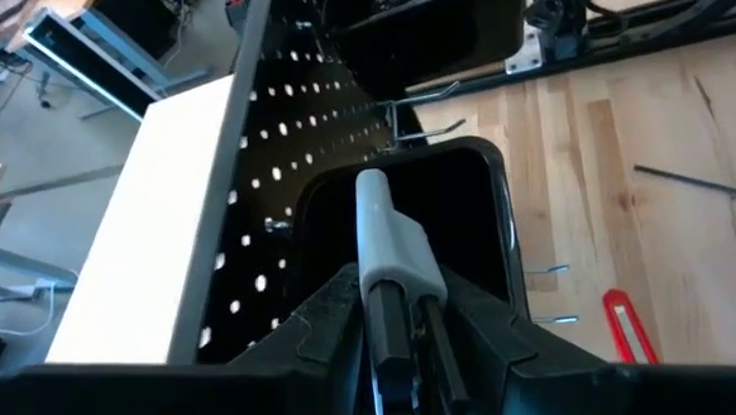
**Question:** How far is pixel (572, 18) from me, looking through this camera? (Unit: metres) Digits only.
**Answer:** 0.525

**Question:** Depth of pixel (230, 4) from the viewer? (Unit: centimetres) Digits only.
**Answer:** 221.3

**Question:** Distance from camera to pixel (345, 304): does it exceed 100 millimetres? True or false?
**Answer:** False.

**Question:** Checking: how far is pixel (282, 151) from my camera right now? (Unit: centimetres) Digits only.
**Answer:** 18.8

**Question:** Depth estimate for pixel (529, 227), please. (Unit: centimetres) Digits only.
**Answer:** 52.1

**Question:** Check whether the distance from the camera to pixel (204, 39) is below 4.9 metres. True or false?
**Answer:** True.

